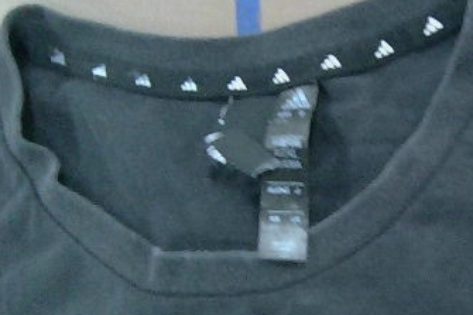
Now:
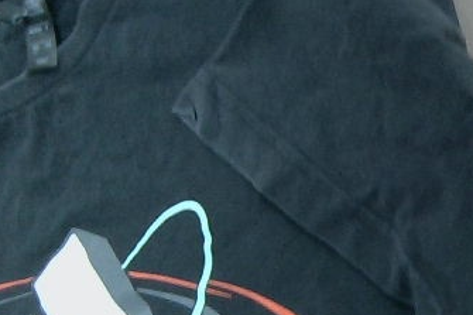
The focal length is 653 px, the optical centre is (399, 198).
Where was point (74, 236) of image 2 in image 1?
out of view
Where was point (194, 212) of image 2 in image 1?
out of view
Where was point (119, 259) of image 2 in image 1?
out of view
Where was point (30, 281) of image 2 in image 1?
out of view
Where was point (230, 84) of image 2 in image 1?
out of view
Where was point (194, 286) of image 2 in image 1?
out of view
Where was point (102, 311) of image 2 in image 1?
out of view
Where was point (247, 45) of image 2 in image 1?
out of view
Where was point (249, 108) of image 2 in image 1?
out of view
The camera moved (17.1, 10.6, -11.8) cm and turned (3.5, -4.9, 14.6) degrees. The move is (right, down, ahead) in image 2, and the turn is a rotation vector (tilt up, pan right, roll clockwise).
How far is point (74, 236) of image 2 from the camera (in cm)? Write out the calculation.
In image 1: out of view, so can't triangulate
Depth ≈ 32.4 cm
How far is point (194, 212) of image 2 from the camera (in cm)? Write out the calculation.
In image 1: out of view, so can't triangulate
Depth ≈ 30.2 cm
